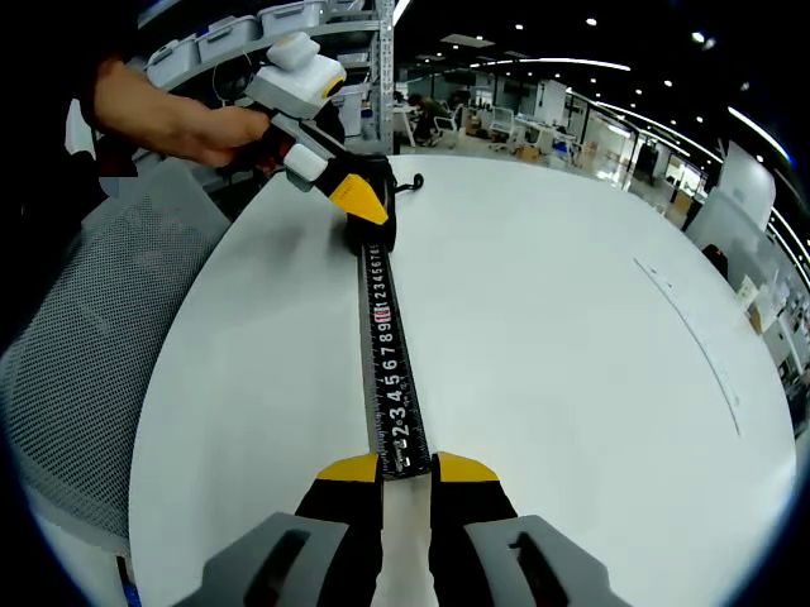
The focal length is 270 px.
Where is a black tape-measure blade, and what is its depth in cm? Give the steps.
Location: (389, 378)
Edges: (365, 365), (406, 356)
Size in pixels = √((406 - 365)² + (365 - 356)²) = 42 px
Physical size ≈ 2.4 cm
Distance = focal length × physical size / size in pixels = 270 × 2.4 / 42 = 15.4 cm
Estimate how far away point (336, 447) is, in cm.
13.2
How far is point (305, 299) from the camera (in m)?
0.209
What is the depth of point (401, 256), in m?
0.249
